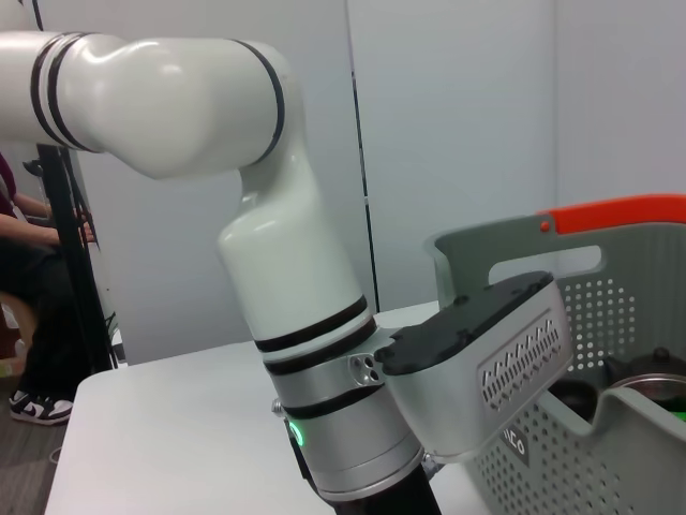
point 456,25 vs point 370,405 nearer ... point 370,405
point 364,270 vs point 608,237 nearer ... point 608,237
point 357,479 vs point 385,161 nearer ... point 357,479
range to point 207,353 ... 84.8 cm
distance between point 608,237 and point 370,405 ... 37.4 cm
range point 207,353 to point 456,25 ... 54.7 cm
